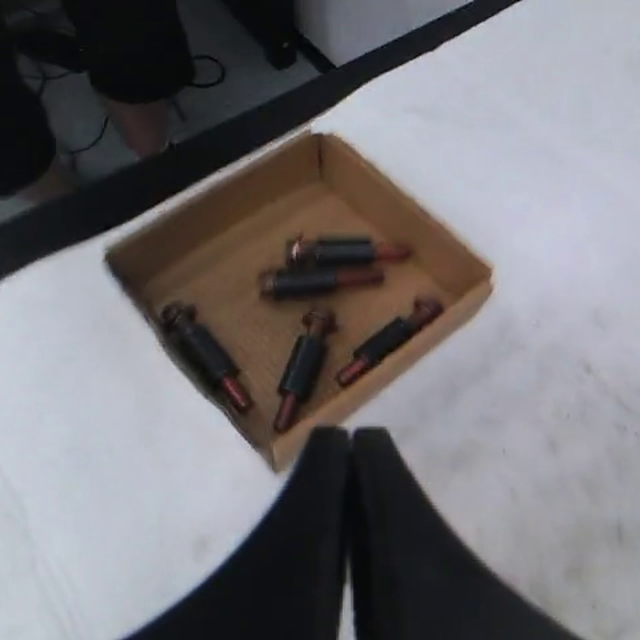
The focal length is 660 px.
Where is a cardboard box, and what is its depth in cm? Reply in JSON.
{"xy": [231, 240], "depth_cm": 39.6}
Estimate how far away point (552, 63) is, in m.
0.47
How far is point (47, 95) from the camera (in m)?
1.40
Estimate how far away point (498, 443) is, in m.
0.34
